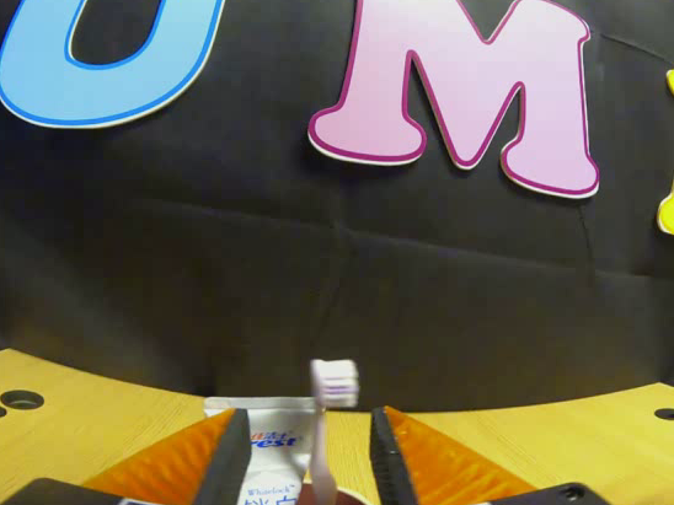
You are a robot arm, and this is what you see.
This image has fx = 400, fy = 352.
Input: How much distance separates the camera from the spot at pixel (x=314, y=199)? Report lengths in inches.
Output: 14.9 in
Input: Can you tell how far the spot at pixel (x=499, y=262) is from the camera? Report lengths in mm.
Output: 407 mm
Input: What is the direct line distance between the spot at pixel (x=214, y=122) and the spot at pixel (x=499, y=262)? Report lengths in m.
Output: 0.340 m
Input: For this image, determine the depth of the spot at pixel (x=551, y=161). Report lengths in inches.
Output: 15.3 in
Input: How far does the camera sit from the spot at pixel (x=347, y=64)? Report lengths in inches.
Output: 13.7 in
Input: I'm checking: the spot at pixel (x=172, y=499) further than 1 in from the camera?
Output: yes
